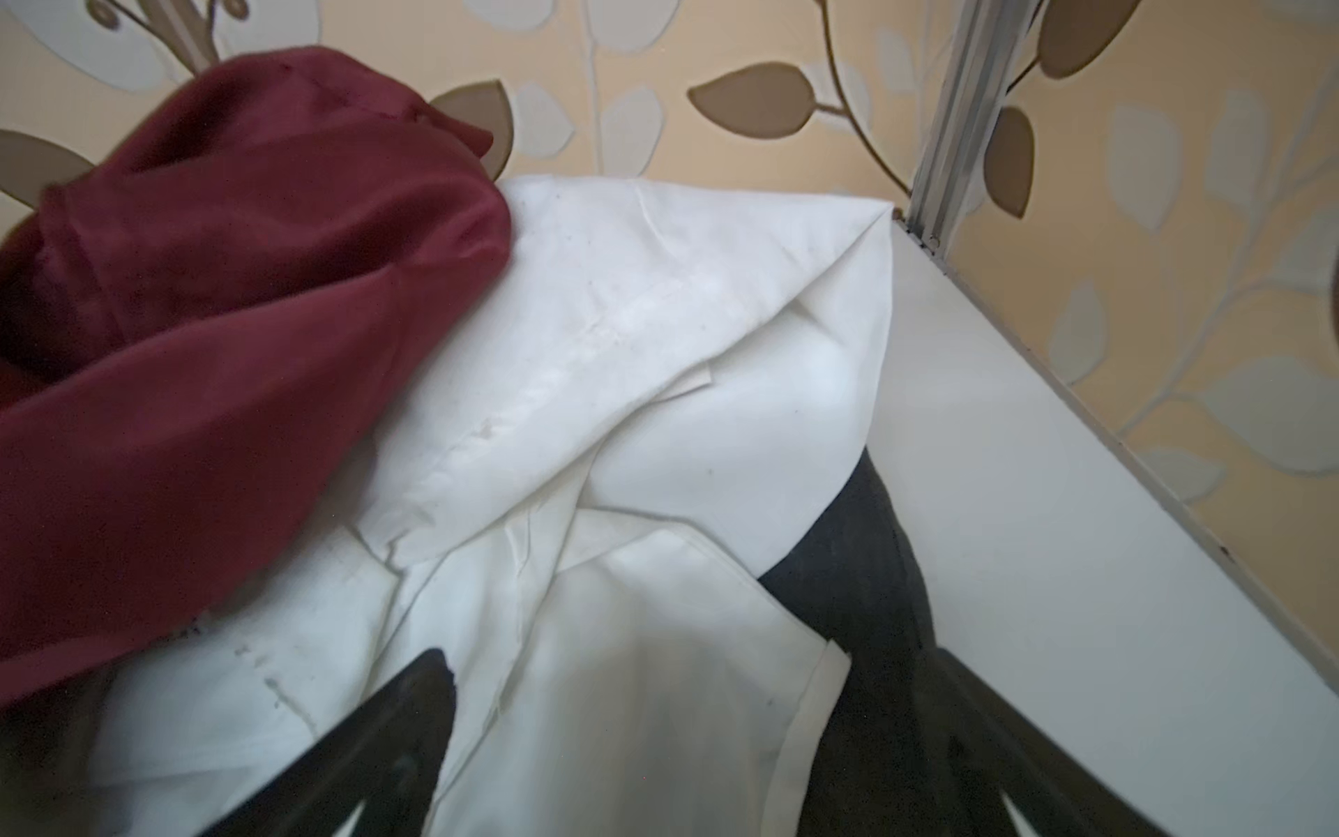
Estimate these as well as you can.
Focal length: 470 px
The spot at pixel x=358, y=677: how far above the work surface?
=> 57 millimetres.
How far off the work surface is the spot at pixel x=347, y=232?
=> 133 millimetres.
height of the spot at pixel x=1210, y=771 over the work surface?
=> 0 millimetres.
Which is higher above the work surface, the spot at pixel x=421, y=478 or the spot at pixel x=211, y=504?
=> The spot at pixel x=211, y=504.
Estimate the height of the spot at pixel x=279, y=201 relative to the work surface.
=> 142 millimetres.
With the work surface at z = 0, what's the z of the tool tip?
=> 92 millimetres.
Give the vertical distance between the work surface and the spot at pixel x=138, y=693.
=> 55 millimetres.
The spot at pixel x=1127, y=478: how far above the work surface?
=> 0 millimetres.
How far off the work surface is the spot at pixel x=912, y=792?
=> 16 millimetres.
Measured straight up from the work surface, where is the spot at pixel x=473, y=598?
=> 59 millimetres.
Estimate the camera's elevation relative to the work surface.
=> 194 millimetres.
